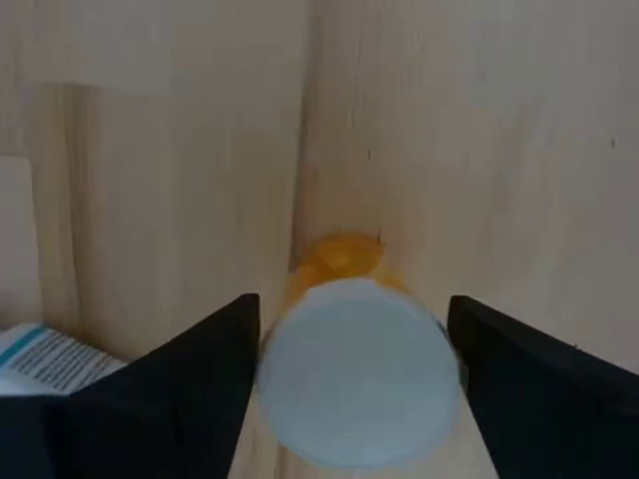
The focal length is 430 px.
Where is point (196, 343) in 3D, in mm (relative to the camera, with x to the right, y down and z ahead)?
(-22, 18, 75)

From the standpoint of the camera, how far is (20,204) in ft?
0.499

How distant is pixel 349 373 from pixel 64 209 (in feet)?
0.398

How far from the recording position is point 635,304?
157 mm

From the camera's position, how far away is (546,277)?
0.510ft

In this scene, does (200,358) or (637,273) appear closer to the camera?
(200,358)

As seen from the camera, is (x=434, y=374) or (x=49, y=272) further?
(x=49, y=272)

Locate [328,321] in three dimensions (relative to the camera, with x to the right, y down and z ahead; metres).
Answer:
(0.002, 0.017, 0.088)

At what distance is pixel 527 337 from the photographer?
0.262 feet

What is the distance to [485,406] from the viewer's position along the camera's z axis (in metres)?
0.088

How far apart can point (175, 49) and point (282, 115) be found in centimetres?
4.0

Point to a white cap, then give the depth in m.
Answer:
(356,373), 0.089 m

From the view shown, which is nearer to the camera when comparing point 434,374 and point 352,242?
point 434,374

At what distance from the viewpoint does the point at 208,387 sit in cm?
6.8

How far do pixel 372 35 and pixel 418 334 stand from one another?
0.318ft

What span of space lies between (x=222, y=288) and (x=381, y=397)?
86mm

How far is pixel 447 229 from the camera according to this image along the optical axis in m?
0.152

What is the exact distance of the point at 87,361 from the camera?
0.498 ft
